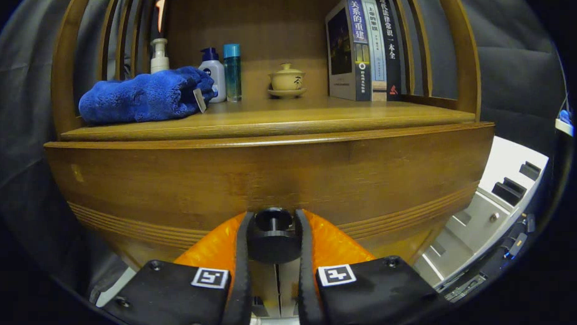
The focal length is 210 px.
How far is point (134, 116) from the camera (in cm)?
20.0
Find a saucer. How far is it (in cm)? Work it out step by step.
Position in the image: (284, 93)
Edges: (270, 93), (304, 92)
Size in pixels = √((304 - 270)² + (93 - 92)²) = 34 px
Real size ≈ 7.3 cm
Depth = focal length · real size / size in pixels = 210 · 7.3 / 34 = 45.1 cm
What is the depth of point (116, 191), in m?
0.144
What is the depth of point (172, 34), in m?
0.449
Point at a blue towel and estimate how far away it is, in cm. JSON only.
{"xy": [150, 98], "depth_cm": 18.8}
